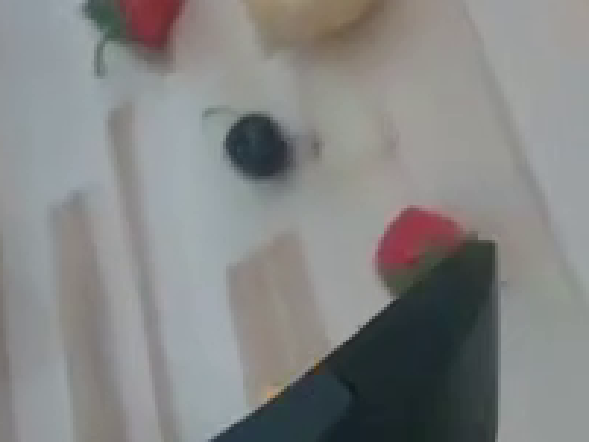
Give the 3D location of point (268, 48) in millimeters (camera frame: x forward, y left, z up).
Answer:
(405, 10, 72)

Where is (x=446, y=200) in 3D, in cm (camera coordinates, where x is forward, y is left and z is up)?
(33.4, -5.3, 0.7)

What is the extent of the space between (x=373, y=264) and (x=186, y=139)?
11.7 cm

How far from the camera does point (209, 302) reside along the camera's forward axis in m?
0.394

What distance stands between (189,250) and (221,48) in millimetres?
87

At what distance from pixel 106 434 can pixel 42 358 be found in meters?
0.054

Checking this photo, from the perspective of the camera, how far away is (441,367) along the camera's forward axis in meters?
0.074

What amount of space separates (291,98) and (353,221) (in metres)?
0.064

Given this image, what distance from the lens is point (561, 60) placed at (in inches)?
12.39

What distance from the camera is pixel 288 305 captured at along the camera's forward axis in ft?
1.208

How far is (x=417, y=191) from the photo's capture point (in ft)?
1.122

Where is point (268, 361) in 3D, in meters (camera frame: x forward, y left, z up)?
(0.369, 0.007, -0.051)

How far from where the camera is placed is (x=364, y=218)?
13.96 inches

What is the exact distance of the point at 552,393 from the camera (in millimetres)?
293

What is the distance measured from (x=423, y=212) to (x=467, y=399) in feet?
0.773

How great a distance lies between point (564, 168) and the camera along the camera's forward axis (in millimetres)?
306

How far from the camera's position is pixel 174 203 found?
42.0 centimetres

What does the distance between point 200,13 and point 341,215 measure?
5.16 inches
